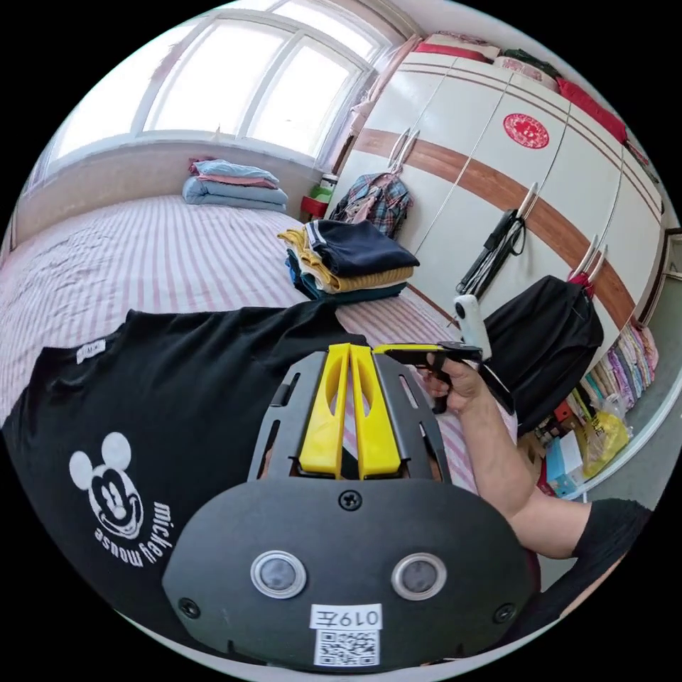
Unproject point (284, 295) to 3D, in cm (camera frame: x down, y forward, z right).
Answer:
(-11.7, 44.4, -14.3)

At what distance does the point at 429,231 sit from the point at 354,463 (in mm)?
1382

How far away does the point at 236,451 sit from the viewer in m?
0.187

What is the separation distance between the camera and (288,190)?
140.8cm

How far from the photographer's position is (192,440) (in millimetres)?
170

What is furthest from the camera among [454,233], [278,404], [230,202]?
[454,233]

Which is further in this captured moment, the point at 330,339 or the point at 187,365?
the point at 330,339

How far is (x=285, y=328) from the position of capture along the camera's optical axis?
1.130 feet

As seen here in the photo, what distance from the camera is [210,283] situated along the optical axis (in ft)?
1.209

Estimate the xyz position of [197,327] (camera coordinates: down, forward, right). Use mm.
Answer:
(-31, 278, -247)

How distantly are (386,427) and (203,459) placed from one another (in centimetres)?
21.3

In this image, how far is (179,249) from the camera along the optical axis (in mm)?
404

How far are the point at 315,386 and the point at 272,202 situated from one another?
1.308m

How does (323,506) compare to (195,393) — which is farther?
(195,393)

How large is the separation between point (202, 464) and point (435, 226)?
58.67 inches

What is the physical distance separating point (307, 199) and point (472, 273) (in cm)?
153.1

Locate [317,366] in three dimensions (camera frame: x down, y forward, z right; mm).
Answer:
(11, 103, -15)

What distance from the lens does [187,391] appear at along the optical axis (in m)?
0.205

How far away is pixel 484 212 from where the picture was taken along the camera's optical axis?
868mm

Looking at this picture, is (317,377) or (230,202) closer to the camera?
(317,377)

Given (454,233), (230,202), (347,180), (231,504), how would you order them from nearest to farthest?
(231,504) → (230,202) → (454,233) → (347,180)

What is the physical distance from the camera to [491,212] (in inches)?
32.97

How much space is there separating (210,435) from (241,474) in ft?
0.186
